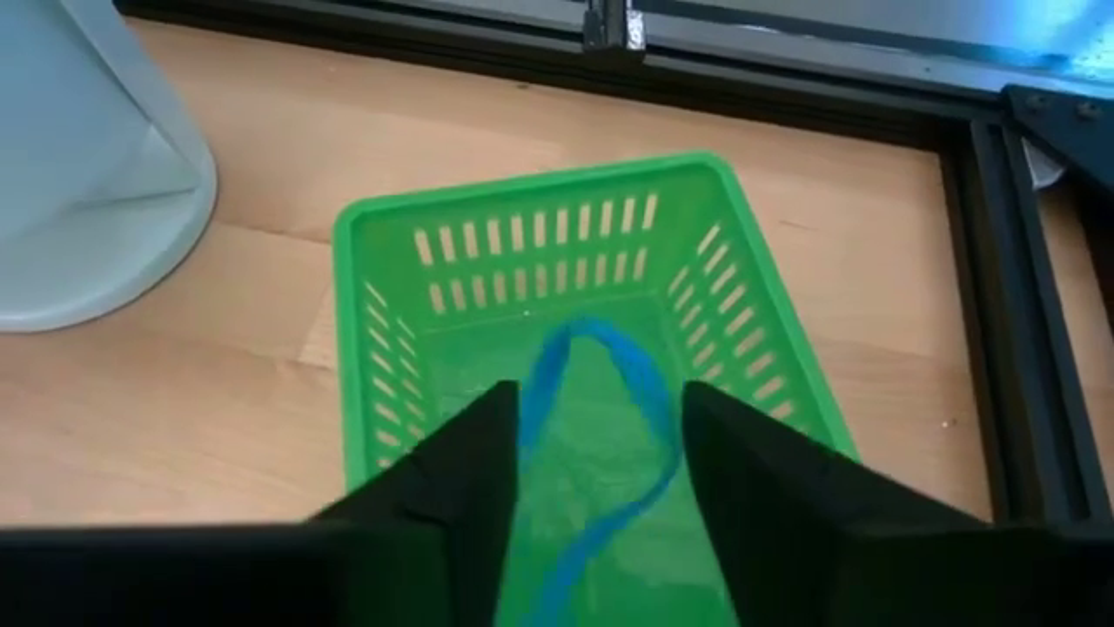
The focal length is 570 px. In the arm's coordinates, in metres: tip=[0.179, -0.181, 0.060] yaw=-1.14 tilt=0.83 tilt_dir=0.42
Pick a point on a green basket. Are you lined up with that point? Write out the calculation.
Green basket: at (624, 242)
Where the gripper would land if lowered straight down: (584, 481)
Offset right in the image ≈ 0.013 m
Offset up in the image ≈ 0.071 m
Image right, in the arm's axes = (cos(yaw), sin(yaw)) = (cos(-1.14), sin(-1.14)) = (0.418, -0.909)
Image up, in the arm's axes = (-sin(yaw), cos(yaw)) = (0.909, 0.418)
Move = offset right × image right + offset up × image up = 0.013 × (0.418, -0.909) + 0.071 × (0.909, 0.418) = (0.070, 0.018) m
Goal = tip + move = (0.179, -0.181) + (0.070, 0.018) = (0.249, -0.163) m
Length of the move = √(0.070² + 0.018²) = 0.072 m
Lined up (within 0.02 m)? 0.072 ≥ 0.02, so no
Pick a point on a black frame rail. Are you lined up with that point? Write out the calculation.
Black frame rail: at (961, 124)
Where the gripper would land if lowered straight down: (584, 481)
Offset right in the image ≈ 0.158 m
Offset up in the image ≈ 0.141 m
Image right, in the arm's axes = (cos(yaw), sin(yaw)) = (cos(-1.14), sin(-1.14)) = (0.418, -0.909)
Image up, in the arm's axes = (-sin(yaw), cos(yaw)) = (0.909, 0.418)
Move = offset right × image right + offset up × image up = 0.158 × (0.418, -0.909) + 0.141 × (0.909, 0.418) = (0.194, -0.085) m
Goal = tip + move = (0.179, -0.181) + (0.194, -0.085) = (0.373, -0.266) m
Length of the move = √(0.194² + (-0.085)²) = 0.212 m
Lined up (within 0.02 m)? 0.212 ≥ 0.02, so no
